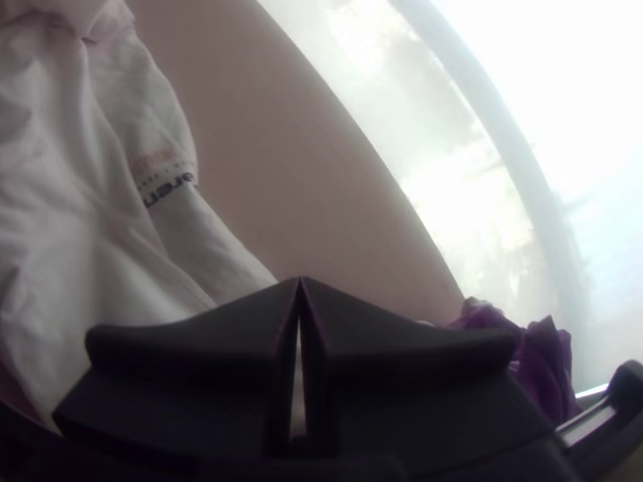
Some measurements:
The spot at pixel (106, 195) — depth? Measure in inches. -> 5.5 inches
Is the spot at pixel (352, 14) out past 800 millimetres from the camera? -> No
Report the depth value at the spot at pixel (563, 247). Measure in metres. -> 0.475 metres
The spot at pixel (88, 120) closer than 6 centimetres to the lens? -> No
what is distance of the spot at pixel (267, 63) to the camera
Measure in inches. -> 13.0 inches
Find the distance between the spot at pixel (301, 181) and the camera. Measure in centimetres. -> 30.0 centimetres
